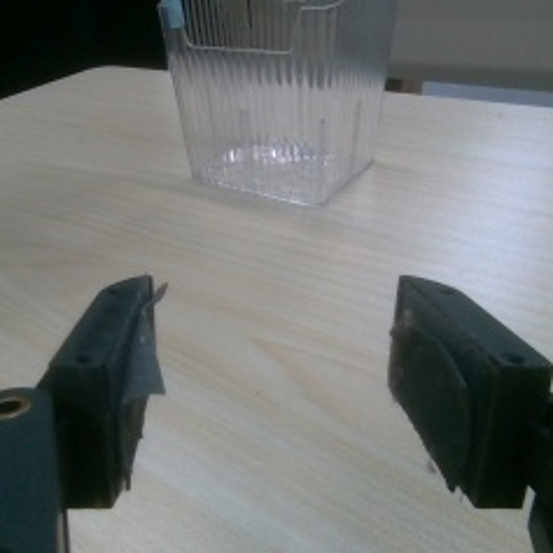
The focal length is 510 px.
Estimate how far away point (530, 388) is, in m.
0.068
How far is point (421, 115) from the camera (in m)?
0.398
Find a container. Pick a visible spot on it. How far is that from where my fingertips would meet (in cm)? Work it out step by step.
Where the fingertips would meet: pixel (267, 309), depth ≈ 11.2 cm
Container: pixel (274, 61), depth ≈ 25.5 cm
Ahead = object depth − fingertip depth = 25.5 − 11.2 = 14.3 cm
Right of the fingertips ≈ 1.5 cm
Down from the fingertips ≈ -11.6 cm
Total distance = √(ahead² + right² + down²) = √(14.3² + 1.5² + (-11.6)²) = 18.5 cm
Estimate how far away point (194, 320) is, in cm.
22.3
